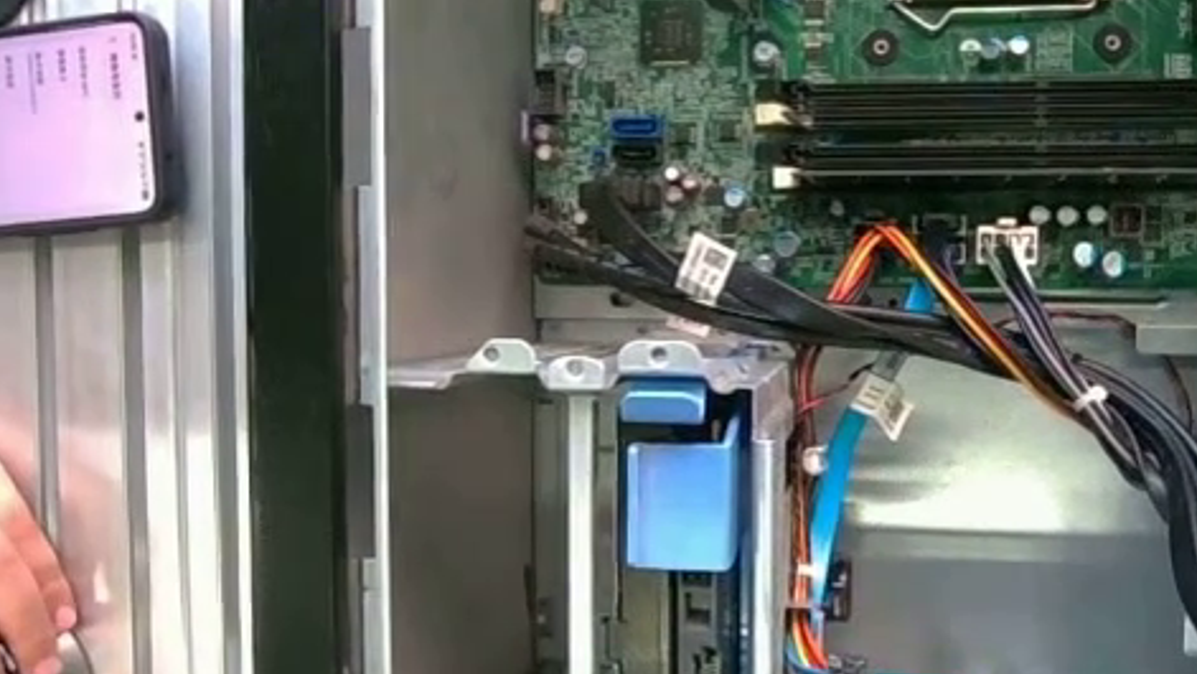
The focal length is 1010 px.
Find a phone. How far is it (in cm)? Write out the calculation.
Pixel: (49, 113)
Edges: (44, 23), (57, 229)
Apparent size = √((57 − 44)² + (229 − 23)²) = 206 px
Actual size ≈ 7.9 cm
Depth = focal length × actual size / apparent size = 1010 × 7.9 / 206 = 38.7 cm
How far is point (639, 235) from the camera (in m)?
0.287
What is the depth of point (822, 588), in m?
0.292
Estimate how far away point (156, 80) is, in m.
0.380
